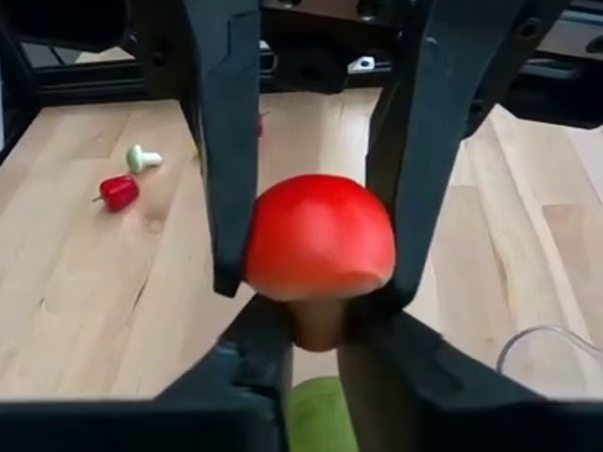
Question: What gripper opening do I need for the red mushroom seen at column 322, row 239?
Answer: 2.5 cm

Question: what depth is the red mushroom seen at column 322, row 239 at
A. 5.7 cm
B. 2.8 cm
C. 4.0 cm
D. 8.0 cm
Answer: D

